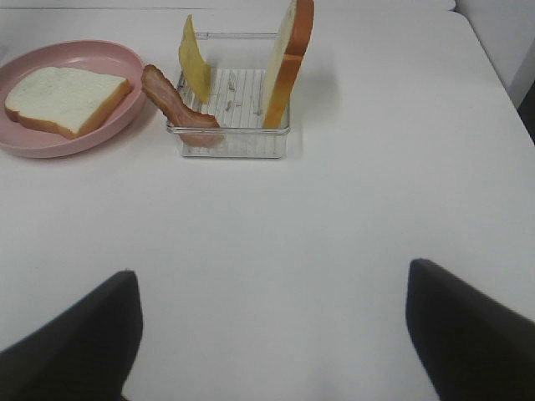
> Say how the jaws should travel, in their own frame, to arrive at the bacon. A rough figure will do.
10 cm to the left, then 1 cm up, then 34 cm forward
